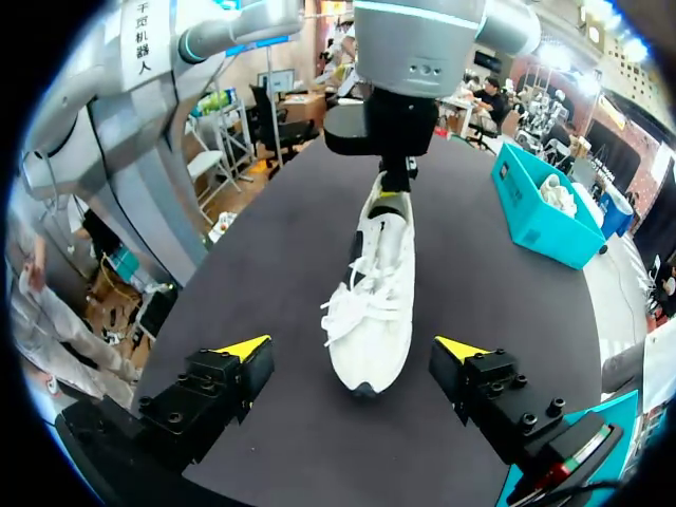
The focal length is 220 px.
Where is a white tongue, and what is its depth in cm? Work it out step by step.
Position in the image: (393, 226)
Endpoints: (388, 213), (394, 263)
Apparent size = sqrt((394 - 388)^2 + (263 - 213)^2) = 50 px
Real size: about 6.1 cm
Distance = focal length * real size / apparent size = 220 * 6.1 / 50 = 26.8 cm
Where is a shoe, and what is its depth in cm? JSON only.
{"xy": [367, 321], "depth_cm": 23.5}
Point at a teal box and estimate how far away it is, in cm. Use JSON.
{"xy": [543, 229], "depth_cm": 37.8}
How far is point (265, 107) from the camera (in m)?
1.290
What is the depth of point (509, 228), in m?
0.475
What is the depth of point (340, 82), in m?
3.311
